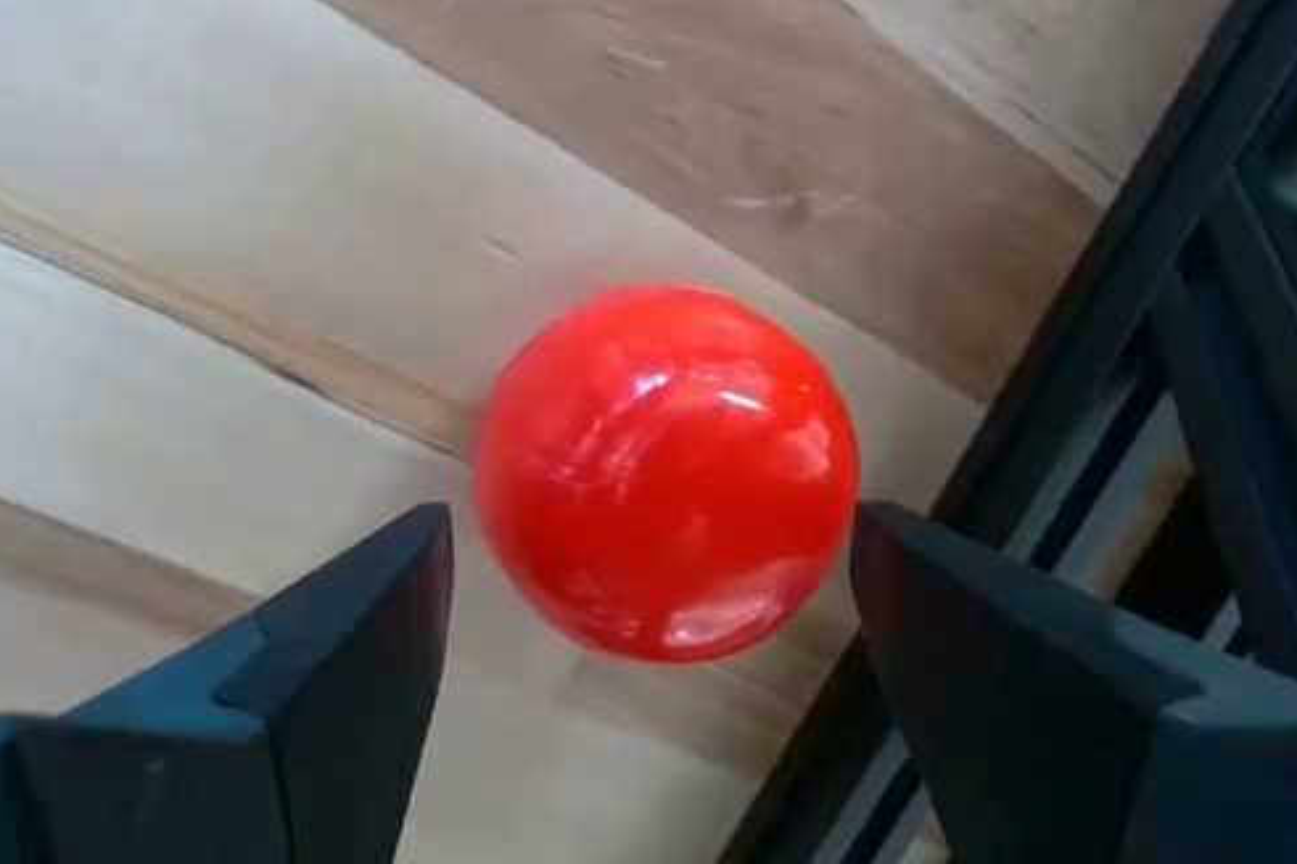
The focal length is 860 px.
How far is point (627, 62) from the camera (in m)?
0.132
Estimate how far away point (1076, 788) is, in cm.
6.4
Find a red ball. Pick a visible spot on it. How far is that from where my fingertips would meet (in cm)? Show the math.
Where the fingertips would meet: pixel (655, 537), depth ≈ 10.9 cm
Red ball: pixel (666, 450), depth ≈ 10.5 cm
Ahead = object depth - fingertip depth = 10.5 - 10.9 = -0.4 cm
Right of the fingertips ≈ 0.1 cm
Down from the fingertips ≈ -1.1 cm
Total distance = √(ahead² + right² + down²) = √((-0.4)² + 0.1² + (-1.1)²) = 1.2 cm
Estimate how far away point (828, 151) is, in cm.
14.3
